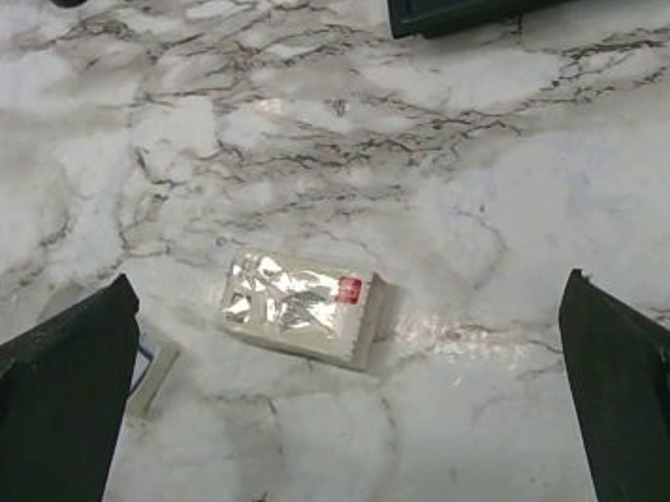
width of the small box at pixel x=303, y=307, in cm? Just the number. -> 3.2
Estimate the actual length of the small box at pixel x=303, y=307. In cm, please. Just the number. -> 5.5
